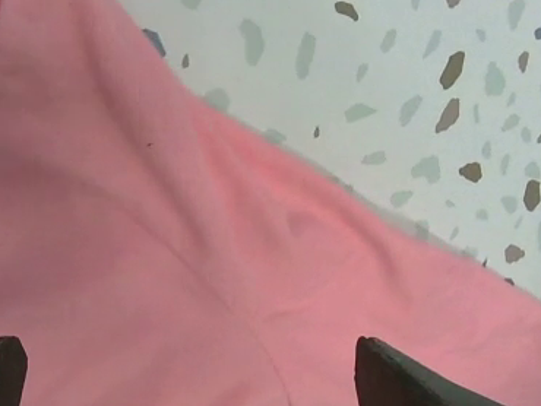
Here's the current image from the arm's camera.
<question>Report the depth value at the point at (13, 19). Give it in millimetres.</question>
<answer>It's 190 mm away.</answer>
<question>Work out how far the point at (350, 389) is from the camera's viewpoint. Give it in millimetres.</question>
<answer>It's roughly 323 mm from the lens.</answer>
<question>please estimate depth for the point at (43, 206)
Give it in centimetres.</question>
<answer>It's roughly 20.9 cm from the lens.</answer>
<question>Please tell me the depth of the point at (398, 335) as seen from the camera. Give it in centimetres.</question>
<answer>It's about 33.3 cm away.</answer>
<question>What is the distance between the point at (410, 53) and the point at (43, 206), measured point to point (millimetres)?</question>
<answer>Somewhere around 185 mm.</answer>
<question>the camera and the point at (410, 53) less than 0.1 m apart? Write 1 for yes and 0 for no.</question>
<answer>0</answer>
